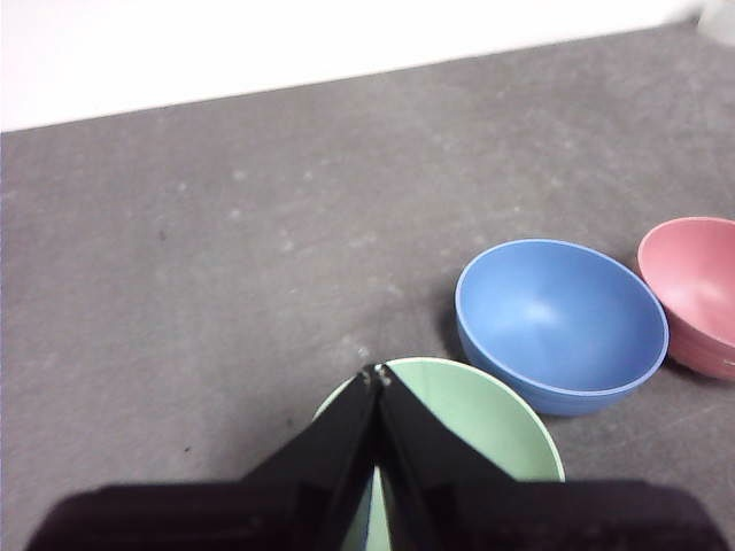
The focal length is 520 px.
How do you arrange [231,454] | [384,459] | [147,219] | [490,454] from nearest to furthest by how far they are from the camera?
[384,459] < [490,454] < [231,454] < [147,219]

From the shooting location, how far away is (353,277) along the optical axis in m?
0.506

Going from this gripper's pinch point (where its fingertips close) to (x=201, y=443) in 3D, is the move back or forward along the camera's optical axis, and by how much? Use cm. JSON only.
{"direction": "forward", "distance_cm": 25.2}

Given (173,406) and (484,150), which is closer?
(173,406)

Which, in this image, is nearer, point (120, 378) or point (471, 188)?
point (120, 378)

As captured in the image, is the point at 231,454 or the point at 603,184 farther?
the point at 603,184

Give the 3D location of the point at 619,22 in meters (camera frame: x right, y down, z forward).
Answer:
(0.427, -0.446, 0.919)

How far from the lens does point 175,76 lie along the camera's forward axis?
71.5 cm

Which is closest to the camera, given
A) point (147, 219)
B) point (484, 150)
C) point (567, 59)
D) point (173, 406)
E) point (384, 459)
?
point (384, 459)

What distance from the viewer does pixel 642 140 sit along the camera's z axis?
2.228ft

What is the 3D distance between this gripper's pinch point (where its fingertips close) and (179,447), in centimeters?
30.5

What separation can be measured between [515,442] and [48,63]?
0.697 meters

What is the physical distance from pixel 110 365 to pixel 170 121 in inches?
15.79

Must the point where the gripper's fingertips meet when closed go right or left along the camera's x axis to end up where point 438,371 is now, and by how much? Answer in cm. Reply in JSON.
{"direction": "right", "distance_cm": 4.1}

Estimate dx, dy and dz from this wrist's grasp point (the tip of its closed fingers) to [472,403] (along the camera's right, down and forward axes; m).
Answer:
(0.064, 0.057, 0.213)

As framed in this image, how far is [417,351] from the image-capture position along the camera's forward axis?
44.4 centimetres

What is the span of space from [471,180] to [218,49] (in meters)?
0.392

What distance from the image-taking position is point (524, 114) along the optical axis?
72.7 centimetres

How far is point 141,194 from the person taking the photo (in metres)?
0.596

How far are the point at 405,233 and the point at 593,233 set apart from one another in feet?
0.646

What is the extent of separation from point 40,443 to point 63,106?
494 millimetres

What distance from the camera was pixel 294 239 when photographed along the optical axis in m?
0.543

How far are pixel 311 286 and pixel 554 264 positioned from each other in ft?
0.720

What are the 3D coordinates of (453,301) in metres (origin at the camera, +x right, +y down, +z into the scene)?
(0.072, 0.023, 0.485)

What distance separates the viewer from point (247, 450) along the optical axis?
1.250 feet

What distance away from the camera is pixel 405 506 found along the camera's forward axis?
86 mm

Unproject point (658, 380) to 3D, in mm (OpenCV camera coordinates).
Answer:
(229, 85, 426)
